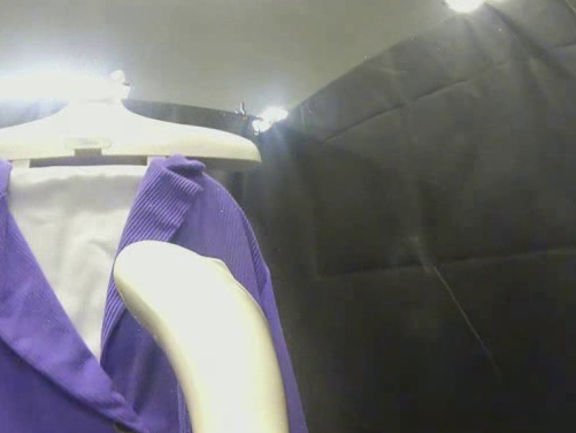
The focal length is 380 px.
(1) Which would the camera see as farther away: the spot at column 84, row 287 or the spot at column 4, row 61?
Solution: spot at column 4, row 61
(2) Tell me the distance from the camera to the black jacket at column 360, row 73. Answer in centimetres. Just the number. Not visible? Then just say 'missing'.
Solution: missing
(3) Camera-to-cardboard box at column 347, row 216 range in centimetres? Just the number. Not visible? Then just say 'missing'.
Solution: missing
